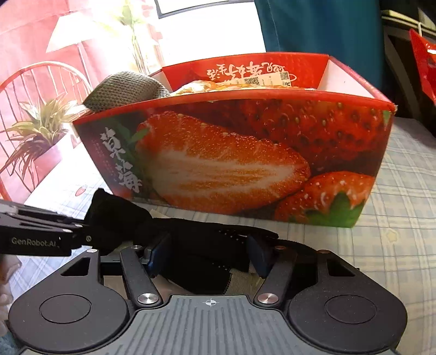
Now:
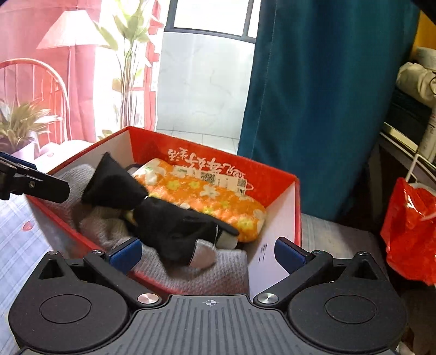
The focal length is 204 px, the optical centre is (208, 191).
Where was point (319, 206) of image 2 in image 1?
hidden
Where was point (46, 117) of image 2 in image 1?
[75, 107]
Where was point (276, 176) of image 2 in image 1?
[312, 59]
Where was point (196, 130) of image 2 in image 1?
hidden
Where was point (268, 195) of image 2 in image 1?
[312, 80]
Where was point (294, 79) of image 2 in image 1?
out of view
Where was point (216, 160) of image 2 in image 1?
[253, 63]
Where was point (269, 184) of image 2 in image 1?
[308, 69]
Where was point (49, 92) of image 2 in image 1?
[71, 85]
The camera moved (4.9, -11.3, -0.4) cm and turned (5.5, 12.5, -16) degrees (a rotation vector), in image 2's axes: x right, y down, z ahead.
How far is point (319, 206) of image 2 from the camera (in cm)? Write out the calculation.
Same point in image 1: hidden, so can't triangulate
Depth by eye ~ 42.5 cm
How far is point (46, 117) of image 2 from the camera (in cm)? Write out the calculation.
Same point in image 1: (75, 107)
Lens distortion: too large to triangulate
Depth by eye ~ 43.0 cm
